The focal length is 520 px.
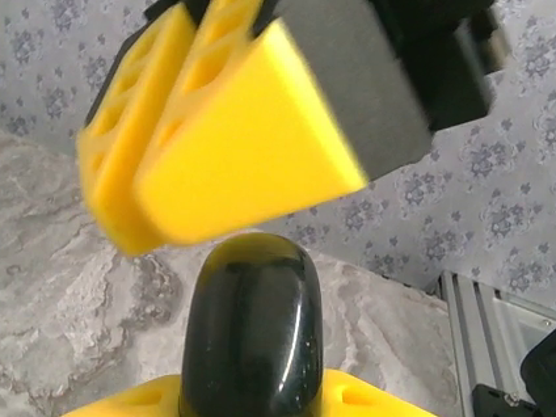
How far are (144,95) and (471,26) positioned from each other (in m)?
0.086

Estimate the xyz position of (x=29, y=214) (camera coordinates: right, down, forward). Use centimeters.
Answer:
(-27.1, 0.7, 54.0)

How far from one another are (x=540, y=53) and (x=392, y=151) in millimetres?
571

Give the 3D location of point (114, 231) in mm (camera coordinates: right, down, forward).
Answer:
(-32, 4, 98)

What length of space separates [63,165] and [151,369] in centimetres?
34.5

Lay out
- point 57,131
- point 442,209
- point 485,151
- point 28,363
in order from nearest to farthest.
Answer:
1. point 28,363
2. point 485,151
3. point 442,209
4. point 57,131

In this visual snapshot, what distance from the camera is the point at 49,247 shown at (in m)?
0.504

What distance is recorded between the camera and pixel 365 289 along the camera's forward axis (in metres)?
0.619

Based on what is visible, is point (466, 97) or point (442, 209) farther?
point (442, 209)

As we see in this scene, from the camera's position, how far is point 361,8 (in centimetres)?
10.9

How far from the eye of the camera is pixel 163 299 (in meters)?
0.492

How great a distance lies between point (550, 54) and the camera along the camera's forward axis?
58.8 centimetres

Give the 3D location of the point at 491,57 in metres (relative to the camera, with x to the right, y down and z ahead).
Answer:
(0.054, -0.039, 0.135)

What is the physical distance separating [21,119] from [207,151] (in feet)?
2.564

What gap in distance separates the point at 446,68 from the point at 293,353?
0.091m

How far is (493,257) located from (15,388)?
1.933 ft

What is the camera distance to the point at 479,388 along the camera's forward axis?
0.512 m

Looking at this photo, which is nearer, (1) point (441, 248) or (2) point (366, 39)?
(2) point (366, 39)

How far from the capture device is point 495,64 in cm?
13.6

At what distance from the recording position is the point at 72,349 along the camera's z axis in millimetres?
407

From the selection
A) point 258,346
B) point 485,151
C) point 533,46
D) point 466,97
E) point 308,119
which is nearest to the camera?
point 258,346

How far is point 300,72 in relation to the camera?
0.291 feet

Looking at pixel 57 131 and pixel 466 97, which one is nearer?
pixel 466 97
